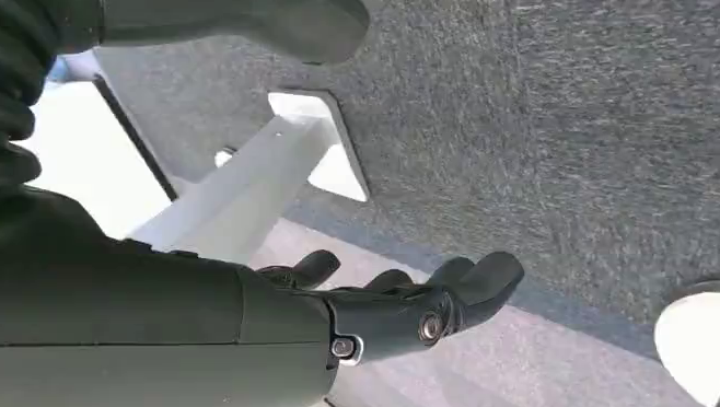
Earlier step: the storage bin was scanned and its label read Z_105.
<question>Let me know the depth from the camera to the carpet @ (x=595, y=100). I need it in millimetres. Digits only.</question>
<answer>647</answer>
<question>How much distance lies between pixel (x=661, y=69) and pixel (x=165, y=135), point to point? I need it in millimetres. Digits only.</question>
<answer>2009</answer>
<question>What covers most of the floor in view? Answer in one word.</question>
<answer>Carpet</answer>
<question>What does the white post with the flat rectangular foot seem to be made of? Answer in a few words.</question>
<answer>White-painted metal, it seems</answer>
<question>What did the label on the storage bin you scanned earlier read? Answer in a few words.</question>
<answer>It read Z_105</answer>
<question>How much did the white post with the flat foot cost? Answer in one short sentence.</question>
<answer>I can't tell its price from the photo.</answer>
